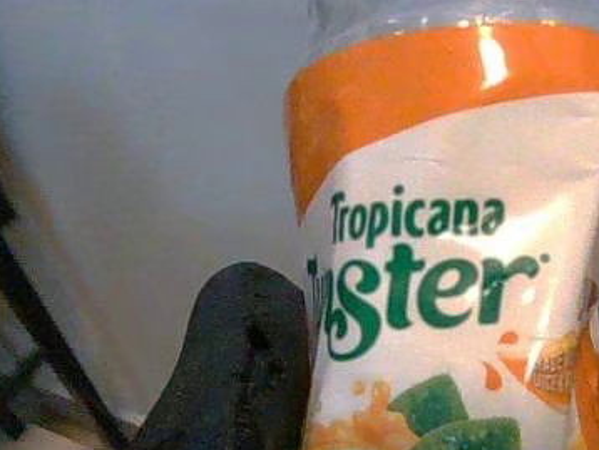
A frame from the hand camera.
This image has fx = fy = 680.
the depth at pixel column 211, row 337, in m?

Depth: 0.076 meters.

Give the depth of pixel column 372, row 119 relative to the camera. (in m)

About 0.072 meters.

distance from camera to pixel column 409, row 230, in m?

It's 0.068 meters away.

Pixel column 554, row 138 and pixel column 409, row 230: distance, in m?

Roughly 0.018 meters in a straight line.

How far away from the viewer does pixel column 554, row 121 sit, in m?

Close to 0.067 meters.

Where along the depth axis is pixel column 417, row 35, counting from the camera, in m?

The depth is 0.071 meters.

